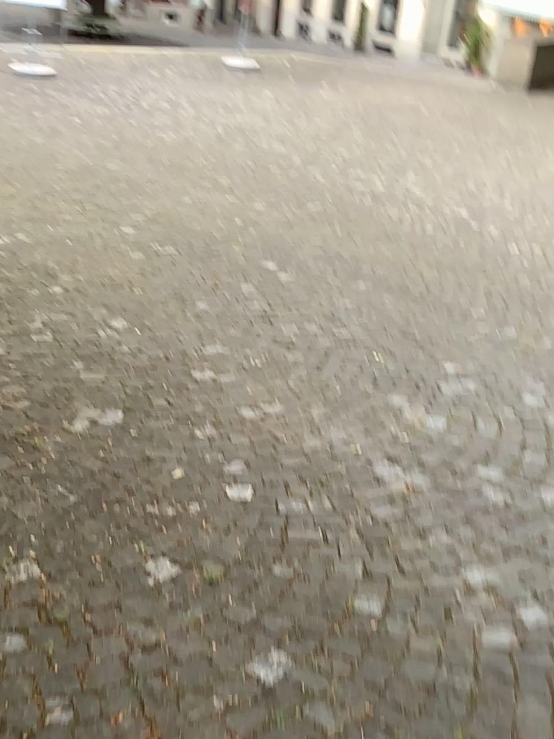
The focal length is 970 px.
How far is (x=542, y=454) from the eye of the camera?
3.82 meters

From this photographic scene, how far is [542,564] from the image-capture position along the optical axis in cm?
304

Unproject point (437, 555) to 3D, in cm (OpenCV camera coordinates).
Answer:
(51, 58, 305)

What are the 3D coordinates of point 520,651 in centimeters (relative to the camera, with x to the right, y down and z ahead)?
(66, 76, 261)

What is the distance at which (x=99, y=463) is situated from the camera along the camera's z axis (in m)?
3.47

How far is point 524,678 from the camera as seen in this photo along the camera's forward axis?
8.21ft

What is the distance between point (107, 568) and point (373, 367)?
6.76ft

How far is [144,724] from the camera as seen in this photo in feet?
7.47

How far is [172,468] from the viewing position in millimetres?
3476

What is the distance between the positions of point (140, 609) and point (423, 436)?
5.23ft

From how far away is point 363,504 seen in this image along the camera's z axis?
332 centimetres

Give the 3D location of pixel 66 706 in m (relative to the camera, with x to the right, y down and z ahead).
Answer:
(-0.51, 0.82, 2.32)

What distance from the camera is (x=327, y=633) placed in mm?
2649

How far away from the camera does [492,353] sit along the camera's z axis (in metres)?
4.92
